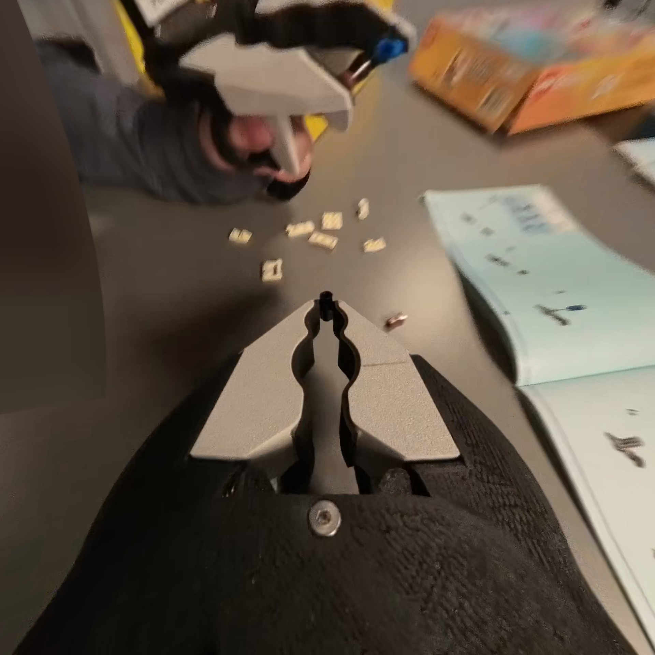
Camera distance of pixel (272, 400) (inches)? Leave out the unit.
3

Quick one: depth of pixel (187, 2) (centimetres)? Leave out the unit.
17

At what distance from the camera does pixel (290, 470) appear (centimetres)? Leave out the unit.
14

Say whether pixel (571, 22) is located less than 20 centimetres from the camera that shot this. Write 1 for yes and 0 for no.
0

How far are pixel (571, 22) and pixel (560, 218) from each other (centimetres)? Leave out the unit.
33

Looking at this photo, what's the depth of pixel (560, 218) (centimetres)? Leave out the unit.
25

